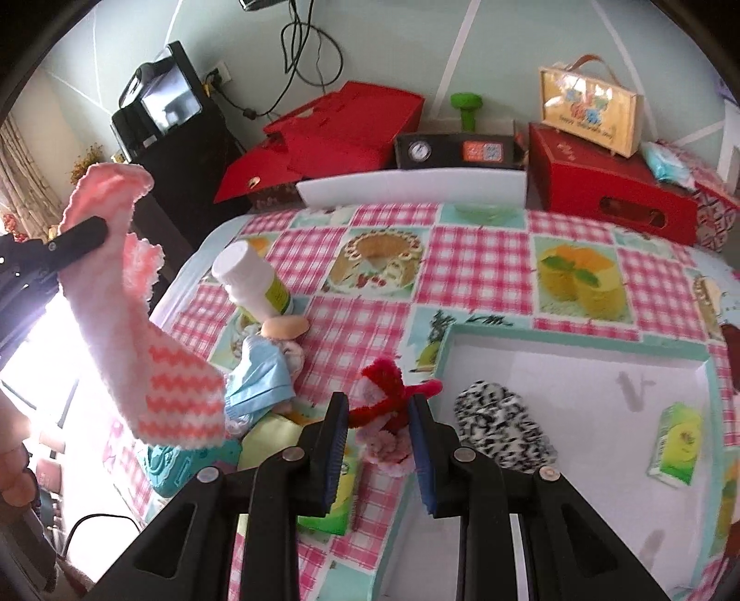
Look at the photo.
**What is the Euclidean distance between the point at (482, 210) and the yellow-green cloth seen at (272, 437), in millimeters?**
about 360 millimeters

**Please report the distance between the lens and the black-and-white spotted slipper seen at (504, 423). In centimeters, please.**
about 15.7 centimeters

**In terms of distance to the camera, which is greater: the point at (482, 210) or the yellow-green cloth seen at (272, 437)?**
the point at (482, 210)

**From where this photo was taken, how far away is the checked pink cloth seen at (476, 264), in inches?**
about 11.6 inches

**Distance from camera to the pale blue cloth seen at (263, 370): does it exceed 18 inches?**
no

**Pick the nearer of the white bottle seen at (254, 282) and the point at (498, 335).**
the point at (498, 335)

